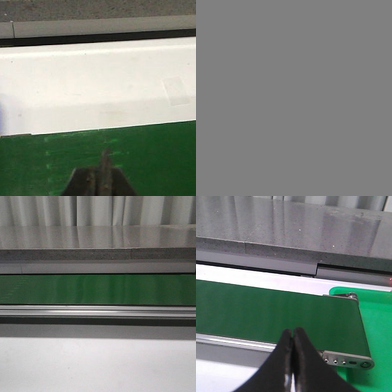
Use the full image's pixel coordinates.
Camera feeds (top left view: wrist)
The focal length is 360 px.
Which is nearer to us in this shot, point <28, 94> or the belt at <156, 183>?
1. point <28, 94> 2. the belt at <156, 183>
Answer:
2.
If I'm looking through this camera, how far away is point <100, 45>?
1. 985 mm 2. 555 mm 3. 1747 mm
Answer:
2.
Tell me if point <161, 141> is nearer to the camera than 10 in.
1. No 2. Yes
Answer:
1.
